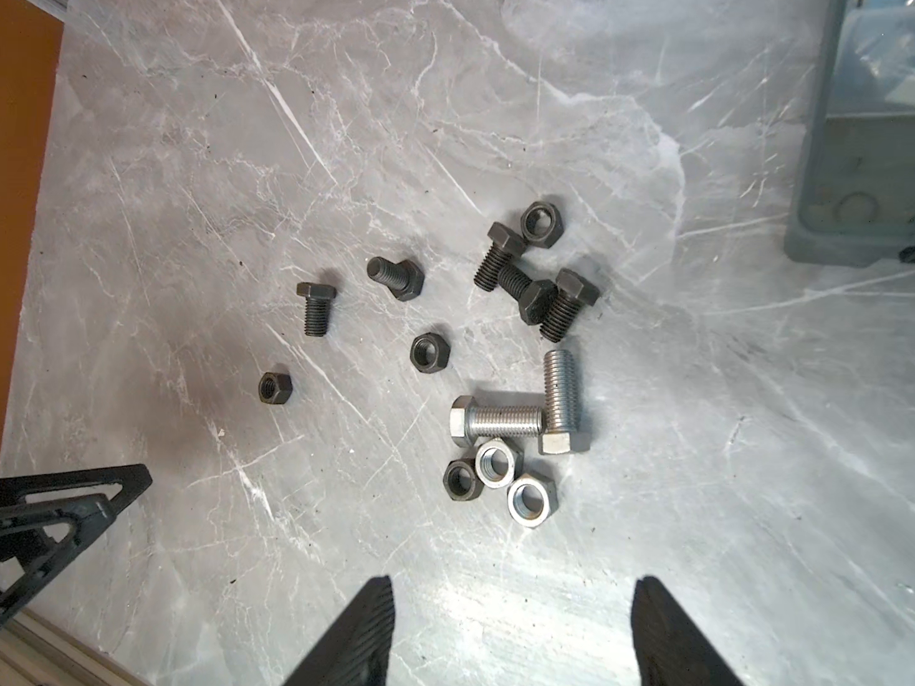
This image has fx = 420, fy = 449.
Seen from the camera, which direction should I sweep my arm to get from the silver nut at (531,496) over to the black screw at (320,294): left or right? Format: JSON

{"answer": "left"}

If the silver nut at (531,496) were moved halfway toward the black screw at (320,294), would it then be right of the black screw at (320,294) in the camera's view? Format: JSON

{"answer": "yes"}

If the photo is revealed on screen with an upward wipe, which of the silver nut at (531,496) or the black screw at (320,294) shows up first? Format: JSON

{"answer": "the silver nut"}

